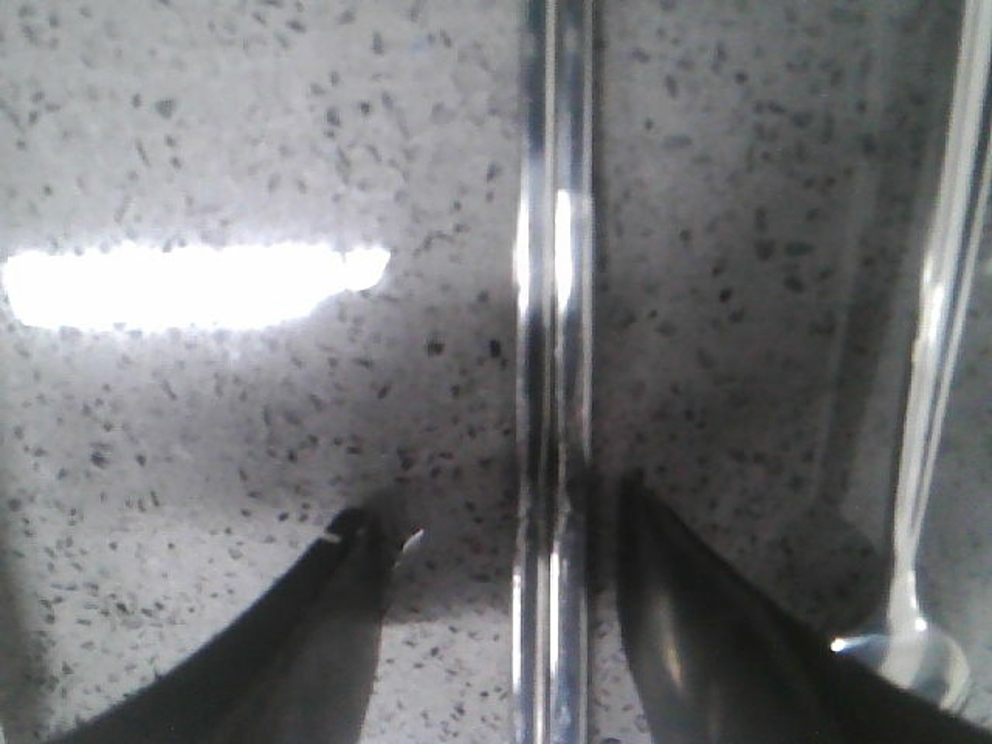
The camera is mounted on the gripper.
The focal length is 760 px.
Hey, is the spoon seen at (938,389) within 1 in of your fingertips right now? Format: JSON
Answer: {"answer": false}
